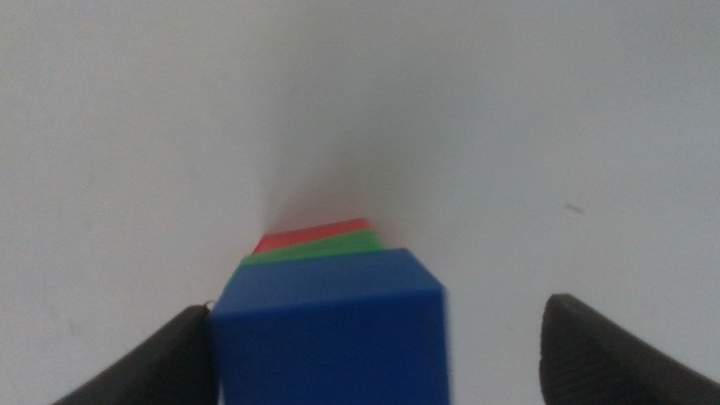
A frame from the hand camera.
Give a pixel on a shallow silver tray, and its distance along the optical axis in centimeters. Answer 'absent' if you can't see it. absent
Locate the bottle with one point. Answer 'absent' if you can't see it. absent
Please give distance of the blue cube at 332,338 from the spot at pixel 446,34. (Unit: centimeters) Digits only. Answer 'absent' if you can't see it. 17.3
